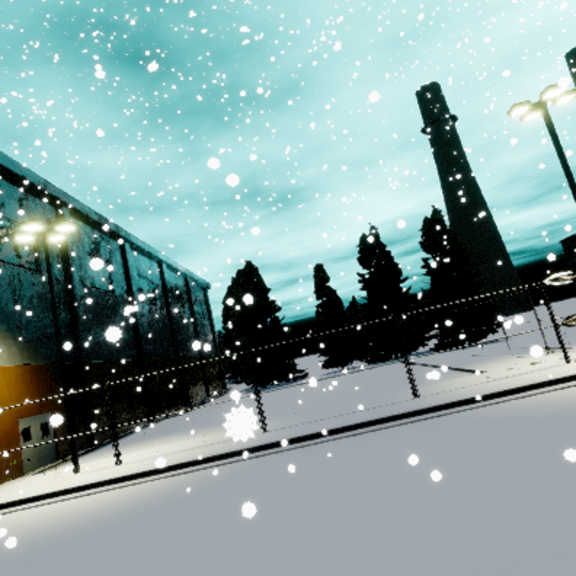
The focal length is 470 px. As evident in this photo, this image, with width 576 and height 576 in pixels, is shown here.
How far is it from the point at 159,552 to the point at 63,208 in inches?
1040

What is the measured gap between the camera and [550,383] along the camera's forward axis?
47.7 feet

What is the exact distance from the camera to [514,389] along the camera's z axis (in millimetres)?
14562

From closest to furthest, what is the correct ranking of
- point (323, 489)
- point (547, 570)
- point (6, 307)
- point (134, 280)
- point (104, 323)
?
point (547, 570) < point (323, 489) < point (6, 307) < point (104, 323) < point (134, 280)

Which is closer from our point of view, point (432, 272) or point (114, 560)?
point (114, 560)

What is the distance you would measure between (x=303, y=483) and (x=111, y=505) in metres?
5.60

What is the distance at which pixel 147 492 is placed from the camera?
13.0 meters

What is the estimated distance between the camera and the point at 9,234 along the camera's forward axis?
78.9 feet

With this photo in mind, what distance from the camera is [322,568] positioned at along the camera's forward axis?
6.18 metres

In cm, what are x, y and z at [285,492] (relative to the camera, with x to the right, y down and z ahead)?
(-8, 423, 995)

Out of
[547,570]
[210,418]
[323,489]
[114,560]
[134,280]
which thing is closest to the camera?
[547,570]

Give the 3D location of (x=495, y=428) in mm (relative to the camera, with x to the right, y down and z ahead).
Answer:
(4848, 3276, 11338)

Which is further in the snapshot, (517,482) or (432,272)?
(432,272)

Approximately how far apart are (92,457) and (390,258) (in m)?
33.4

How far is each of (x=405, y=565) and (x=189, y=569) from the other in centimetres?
325

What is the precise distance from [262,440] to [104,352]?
20.1 meters

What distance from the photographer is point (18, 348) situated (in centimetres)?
2266

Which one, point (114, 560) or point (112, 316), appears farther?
point (112, 316)

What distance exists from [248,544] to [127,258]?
34.7 metres

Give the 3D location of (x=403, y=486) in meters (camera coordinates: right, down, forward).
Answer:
(2.05, 3.54, 8.65)

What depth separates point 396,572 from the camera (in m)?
5.65

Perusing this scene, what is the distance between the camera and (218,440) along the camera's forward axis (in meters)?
18.0

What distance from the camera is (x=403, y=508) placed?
762 cm
